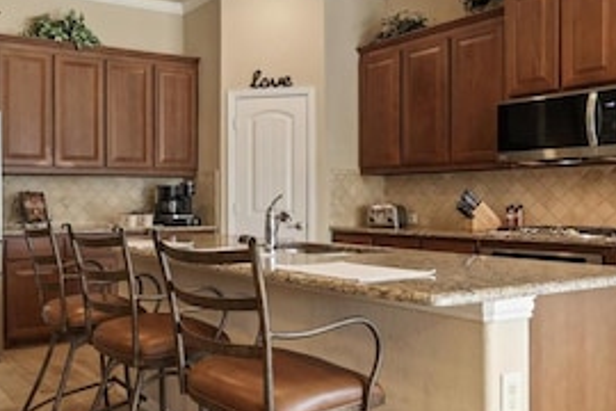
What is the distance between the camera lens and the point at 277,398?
1.69 metres

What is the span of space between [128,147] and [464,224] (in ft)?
9.04

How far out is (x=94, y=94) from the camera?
5.33m

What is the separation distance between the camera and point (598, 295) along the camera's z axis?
7.03 ft

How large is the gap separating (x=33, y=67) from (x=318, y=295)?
12.4 feet

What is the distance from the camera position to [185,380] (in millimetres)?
1939

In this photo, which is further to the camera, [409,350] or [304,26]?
[304,26]

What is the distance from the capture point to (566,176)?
471 cm

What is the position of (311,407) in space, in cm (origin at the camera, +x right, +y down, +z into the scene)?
(0, 51, 171)

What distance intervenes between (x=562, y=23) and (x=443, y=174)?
150 centimetres

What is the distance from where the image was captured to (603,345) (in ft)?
7.10

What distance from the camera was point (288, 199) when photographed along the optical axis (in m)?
5.45

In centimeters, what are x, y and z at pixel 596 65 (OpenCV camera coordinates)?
(156, -79, 412)

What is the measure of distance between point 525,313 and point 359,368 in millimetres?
549

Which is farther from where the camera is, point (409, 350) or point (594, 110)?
point (594, 110)

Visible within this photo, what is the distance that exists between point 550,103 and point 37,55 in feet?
12.1

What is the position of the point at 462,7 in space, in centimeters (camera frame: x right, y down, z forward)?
(110, -148, 530)

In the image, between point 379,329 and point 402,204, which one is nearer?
point 379,329

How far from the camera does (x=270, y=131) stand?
5.52m

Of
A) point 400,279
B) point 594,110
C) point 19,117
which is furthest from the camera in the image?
point 19,117

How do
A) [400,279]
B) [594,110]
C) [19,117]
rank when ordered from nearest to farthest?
[400,279] → [594,110] → [19,117]

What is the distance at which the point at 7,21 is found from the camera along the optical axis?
5.17 metres

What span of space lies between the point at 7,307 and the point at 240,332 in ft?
9.14
